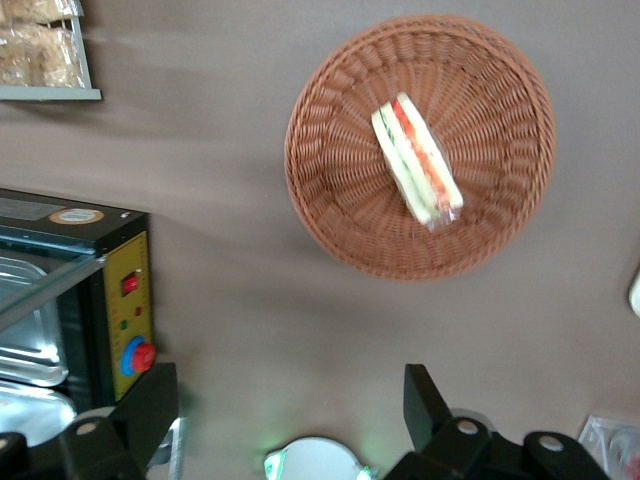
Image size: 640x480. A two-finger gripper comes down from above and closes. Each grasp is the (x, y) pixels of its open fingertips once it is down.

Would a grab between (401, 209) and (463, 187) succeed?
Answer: Yes

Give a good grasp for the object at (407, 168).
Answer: [[397, 218], [470, 171]]

